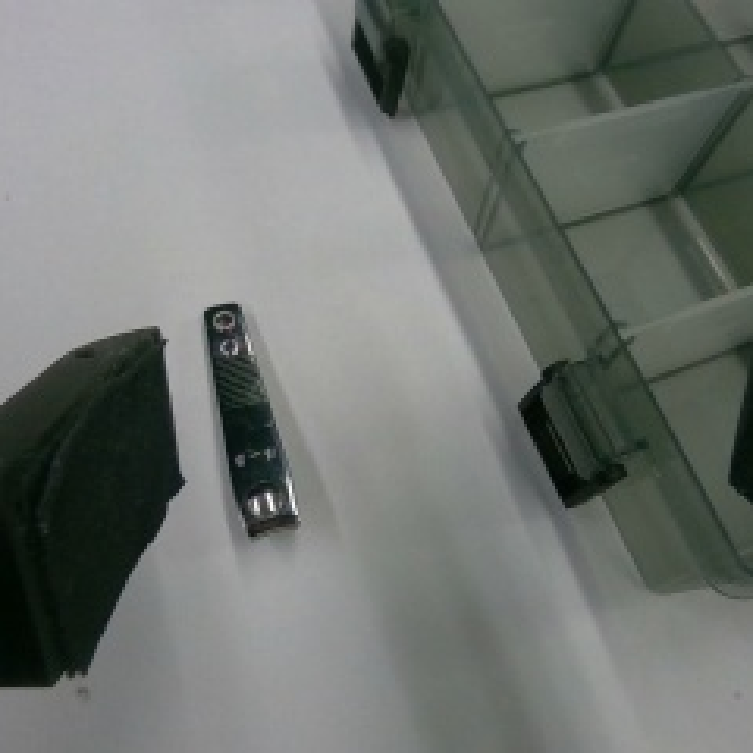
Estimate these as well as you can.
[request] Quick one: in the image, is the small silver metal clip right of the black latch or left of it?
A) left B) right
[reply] A) left
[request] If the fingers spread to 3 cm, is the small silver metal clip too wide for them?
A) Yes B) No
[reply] B) No
